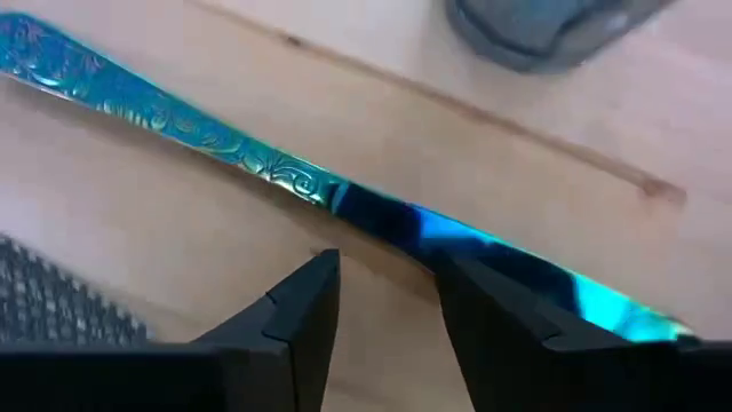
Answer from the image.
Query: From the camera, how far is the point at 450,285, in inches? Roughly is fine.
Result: 4 in.
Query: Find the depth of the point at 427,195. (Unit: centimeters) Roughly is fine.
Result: 11 cm.
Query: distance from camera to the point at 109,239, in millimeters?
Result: 109 mm.
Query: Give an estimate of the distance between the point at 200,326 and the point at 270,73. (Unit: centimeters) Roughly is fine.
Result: 8 cm.
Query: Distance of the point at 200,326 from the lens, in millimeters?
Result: 106 mm.
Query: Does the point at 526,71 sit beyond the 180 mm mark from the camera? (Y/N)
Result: N.
